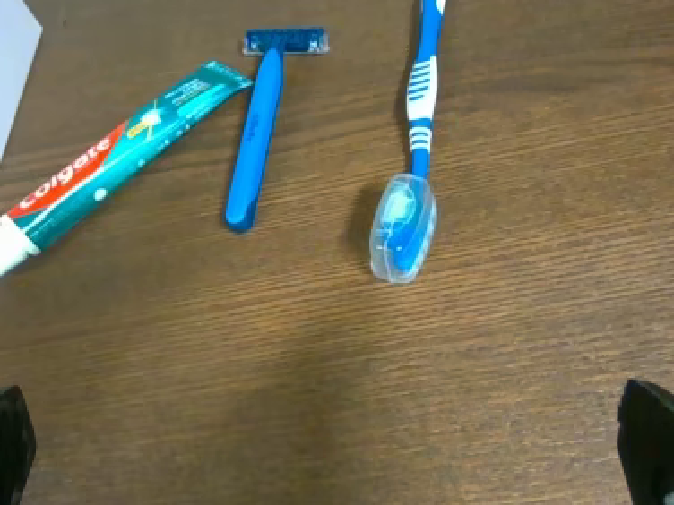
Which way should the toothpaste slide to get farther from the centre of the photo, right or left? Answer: left
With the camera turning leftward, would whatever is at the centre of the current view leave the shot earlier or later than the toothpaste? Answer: earlier
